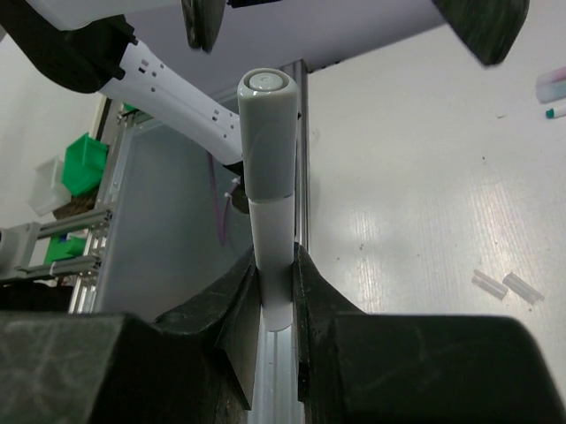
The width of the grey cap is 1.2 cm.
